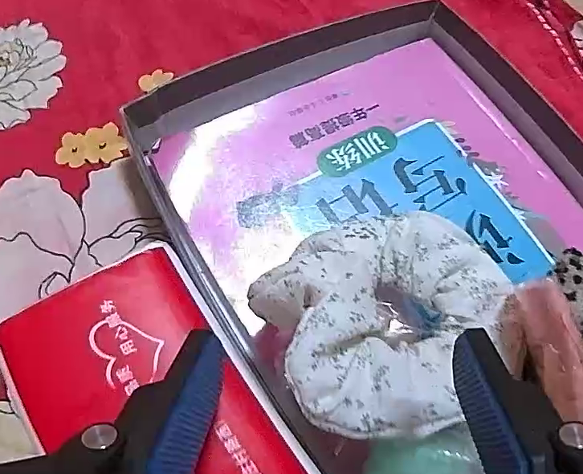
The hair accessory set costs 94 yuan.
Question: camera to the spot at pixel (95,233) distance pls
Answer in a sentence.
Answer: The distance from the camera to the spot at pixel (95,233) comes out to 242 millimeters.

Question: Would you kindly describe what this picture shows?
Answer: A gripper is positioned over a shallow box holding a pale floral scrunchie and a pink book with Chinese writing, beside a red item on a red floral cloth.

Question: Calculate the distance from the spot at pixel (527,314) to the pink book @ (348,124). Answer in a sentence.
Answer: The direct distance between the spot at pixel (527,314) and the pink book @ (348,124) works out to 162 millimeters.

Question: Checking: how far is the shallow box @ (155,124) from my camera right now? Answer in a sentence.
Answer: The estimated depth of the shallow box @ (155,124) from the camera is 256 millimeters.

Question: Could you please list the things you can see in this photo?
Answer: A floral scrunchie, a pink and blue book, a shallow box, a red booklet or packet, a red floral cloth and two dark gripper fingers are in view.

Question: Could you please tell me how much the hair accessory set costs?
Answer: 94 yuan

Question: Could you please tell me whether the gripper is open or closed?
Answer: It is open.

